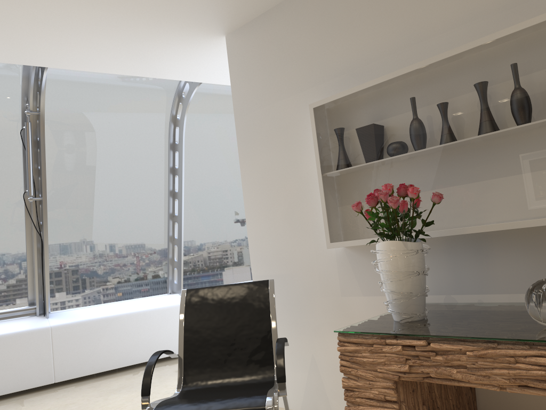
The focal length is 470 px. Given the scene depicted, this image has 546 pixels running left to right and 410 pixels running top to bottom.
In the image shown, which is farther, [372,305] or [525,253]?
[372,305]

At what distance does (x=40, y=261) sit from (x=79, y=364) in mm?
1204

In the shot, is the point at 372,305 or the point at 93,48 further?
the point at 93,48

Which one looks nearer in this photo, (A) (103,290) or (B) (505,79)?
(B) (505,79)

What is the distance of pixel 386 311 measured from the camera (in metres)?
2.84

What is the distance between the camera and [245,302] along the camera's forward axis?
120 inches

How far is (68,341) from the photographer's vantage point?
4.97 m

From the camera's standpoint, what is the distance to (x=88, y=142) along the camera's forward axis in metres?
5.34

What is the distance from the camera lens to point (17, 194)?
5.04 m

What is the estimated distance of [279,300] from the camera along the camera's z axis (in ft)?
11.3

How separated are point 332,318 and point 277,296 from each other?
51 centimetres

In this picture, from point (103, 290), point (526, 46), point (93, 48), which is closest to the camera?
point (526, 46)

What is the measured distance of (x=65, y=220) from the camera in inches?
210

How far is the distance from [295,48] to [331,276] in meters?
1.60

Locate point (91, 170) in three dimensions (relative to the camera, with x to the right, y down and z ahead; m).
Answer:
(-2.08, -0.39, 5.41)

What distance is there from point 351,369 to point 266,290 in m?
1.08

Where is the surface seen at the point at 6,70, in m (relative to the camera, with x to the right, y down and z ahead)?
(-2.58, -1.30, 4.57)

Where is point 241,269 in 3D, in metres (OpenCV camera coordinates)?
(-0.44, 0.92, 6.71)

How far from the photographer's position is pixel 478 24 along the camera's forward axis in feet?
8.01

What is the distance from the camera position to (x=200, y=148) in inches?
240

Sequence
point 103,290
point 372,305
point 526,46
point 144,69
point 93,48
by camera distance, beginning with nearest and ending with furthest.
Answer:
point 526,46 → point 372,305 → point 93,48 → point 144,69 → point 103,290

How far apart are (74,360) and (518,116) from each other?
473 cm

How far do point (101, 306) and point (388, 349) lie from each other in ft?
14.2
